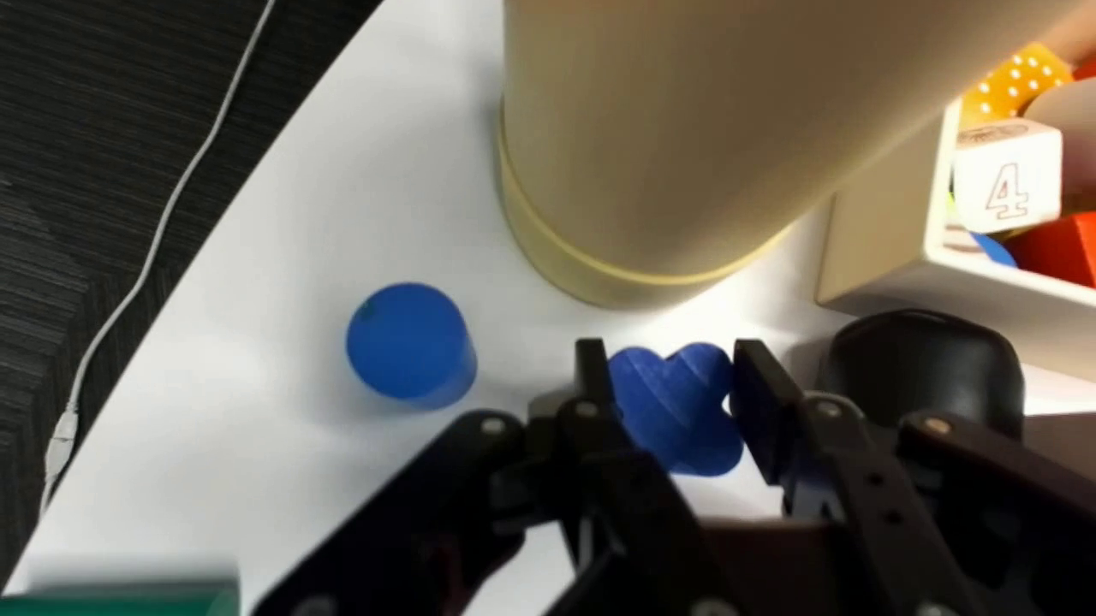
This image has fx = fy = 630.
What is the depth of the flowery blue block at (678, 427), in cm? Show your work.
True size ≈ 3.2 cm
Endpoints: (668, 356), (686, 475)
Size in the image = √((686 − 668)² + (475 − 356)²) = 120 px
Distance = focal length × true size ÷ size in the image = 630 × 3.2 ÷ 120 = 16.8 cm
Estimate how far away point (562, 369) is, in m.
0.220
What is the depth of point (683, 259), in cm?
16.2
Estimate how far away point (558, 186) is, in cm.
14.8
